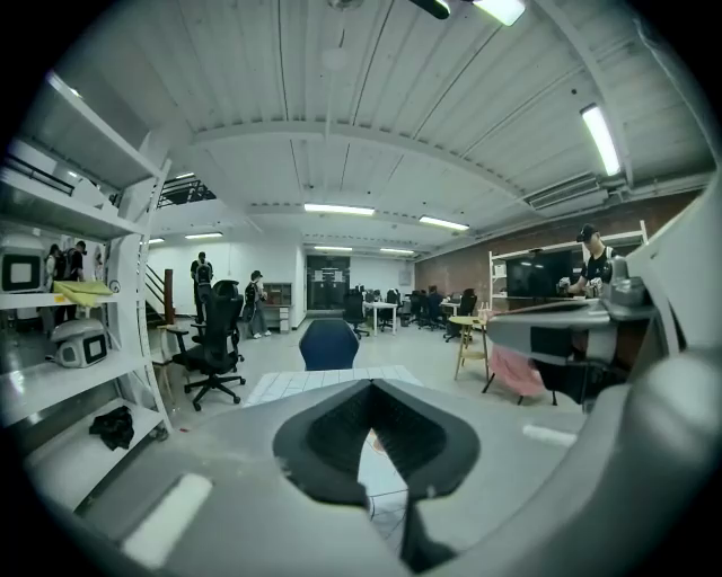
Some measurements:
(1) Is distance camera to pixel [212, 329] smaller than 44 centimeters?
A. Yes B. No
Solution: B. No
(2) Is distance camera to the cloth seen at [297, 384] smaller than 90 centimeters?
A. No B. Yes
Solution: B. Yes
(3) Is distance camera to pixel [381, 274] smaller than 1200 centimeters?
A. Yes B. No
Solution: A. Yes
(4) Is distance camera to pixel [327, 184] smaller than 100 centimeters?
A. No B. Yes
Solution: A. No
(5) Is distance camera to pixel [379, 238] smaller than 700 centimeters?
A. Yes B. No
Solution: A. Yes
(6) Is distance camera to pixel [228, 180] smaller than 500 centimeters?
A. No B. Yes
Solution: B. Yes
